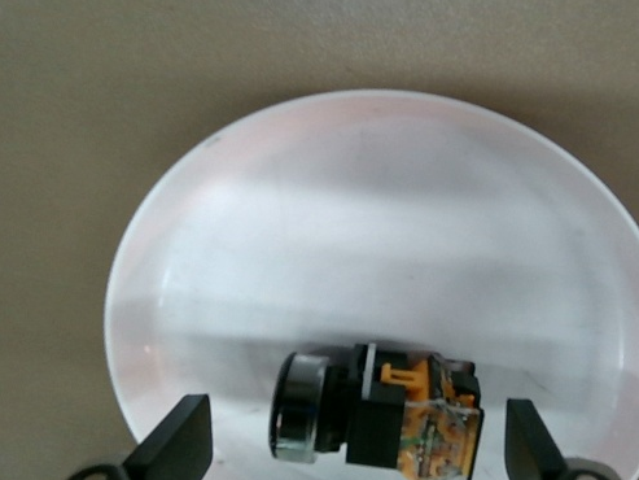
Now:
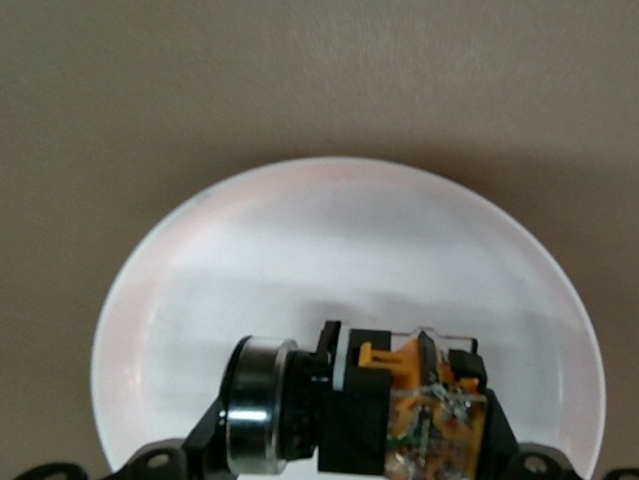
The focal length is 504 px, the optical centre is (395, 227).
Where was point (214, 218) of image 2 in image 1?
[225, 166]
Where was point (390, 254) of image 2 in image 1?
[427, 203]
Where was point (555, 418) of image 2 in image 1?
[614, 383]
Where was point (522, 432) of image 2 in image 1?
[573, 402]
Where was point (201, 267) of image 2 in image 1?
[215, 222]
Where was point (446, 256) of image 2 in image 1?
[491, 203]
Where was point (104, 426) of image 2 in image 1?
[123, 393]
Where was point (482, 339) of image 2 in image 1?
[532, 296]
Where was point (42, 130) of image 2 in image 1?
[28, 71]
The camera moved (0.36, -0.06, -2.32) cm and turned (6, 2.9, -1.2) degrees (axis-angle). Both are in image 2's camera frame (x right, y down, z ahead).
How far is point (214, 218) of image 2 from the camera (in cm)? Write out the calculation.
Same point in image 1: (225, 166)
Lens distortion: small
Without the rotation = (225, 166) rotated by (-6, -2.9, 1.2) degrees = (198, 215)
Disparity in x = 198 - 214 = -16 px
Pixels from centre = 198 - 395 = -197 px
Depth = (focal length · move right - pixels from centre · move ahead) / disparity = (504 · 0.36 - (-197) · (-2.32)) / (-16) = (181.44 - 457.04) / (-16) = -275.6 / (-16) = 17.2 cm
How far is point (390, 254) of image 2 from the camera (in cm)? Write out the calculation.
Same point in image 1: (427, 203)
Lens distortion: small
Without the rotation = (427, 203) rotated by (-6, -2.9, 1.2) degrees = (401, 256)
Disparity in x = 401 - 390 = 11 px
Pixels from centre = 401 - 395 = 6 px
Depth = (focal length · move right - pixels from centre · move ahead) / disparity = (504 · 0.36 - 6 · (-2.32)) / 11 = (181.44 - (-13.92)) / 11 = 195.36 / 11 = 17.8 cm
